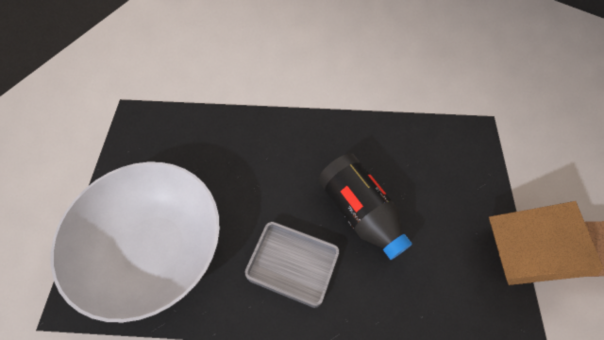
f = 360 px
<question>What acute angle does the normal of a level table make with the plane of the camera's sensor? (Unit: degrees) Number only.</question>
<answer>62</answer>
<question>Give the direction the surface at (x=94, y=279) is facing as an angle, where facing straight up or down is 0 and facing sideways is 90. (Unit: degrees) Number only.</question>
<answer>41</answer>
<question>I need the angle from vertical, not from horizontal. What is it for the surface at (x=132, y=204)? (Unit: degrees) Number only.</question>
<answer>54</answer>
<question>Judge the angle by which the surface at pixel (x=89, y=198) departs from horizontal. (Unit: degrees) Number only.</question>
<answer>69</answer>
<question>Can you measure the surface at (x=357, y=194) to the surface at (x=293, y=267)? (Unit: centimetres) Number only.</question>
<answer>11.2</answer>
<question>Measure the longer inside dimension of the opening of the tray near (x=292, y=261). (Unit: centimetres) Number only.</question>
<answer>8.5</answer>
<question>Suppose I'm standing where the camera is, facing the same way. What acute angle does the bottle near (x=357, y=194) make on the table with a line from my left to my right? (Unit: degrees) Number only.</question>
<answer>57</answer>
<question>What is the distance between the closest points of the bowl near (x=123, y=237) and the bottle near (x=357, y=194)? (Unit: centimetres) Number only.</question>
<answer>12.5</answer>
